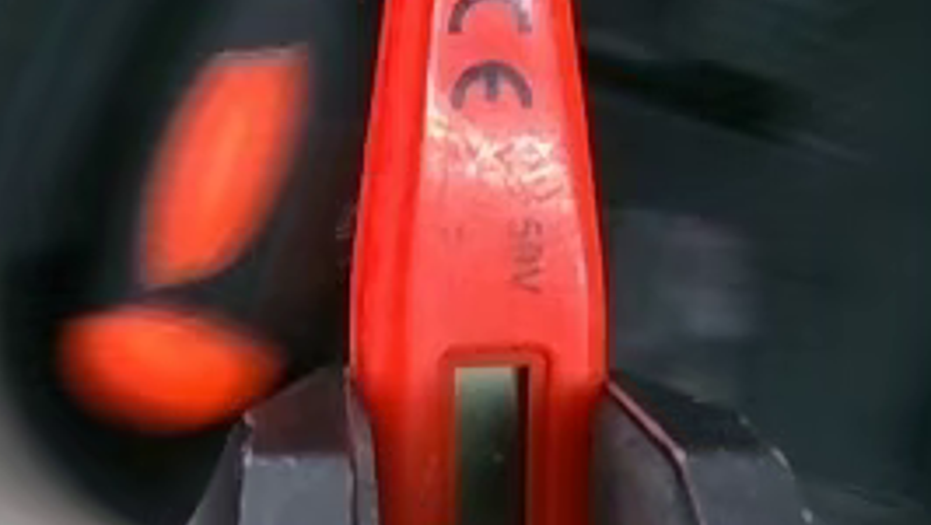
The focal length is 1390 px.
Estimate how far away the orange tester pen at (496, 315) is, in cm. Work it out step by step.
Real span ≈ 1.7 cm
Opposite edges: (351, 315), (603, 315)
Apparent span = 603 - 351 = 252 px
Distance from the camera = focal length × real span / apparent span = 1390 × 1.7 / 252 = 9.4 cm
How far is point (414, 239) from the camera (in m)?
0.09
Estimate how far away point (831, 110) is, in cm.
18.9
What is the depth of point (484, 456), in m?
0.09
